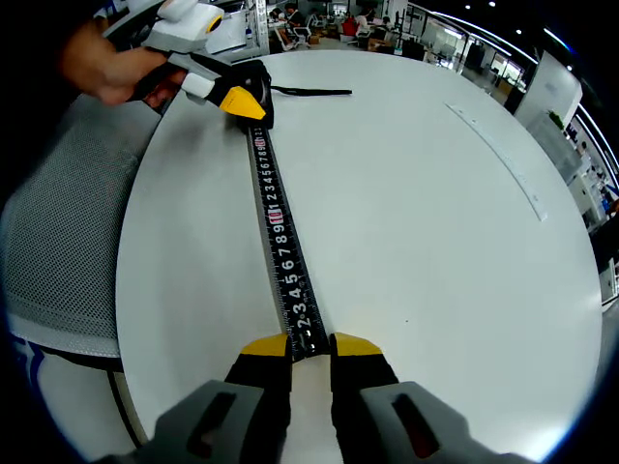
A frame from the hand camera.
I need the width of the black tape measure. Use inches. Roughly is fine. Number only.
1
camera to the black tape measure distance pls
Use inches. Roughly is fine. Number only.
5
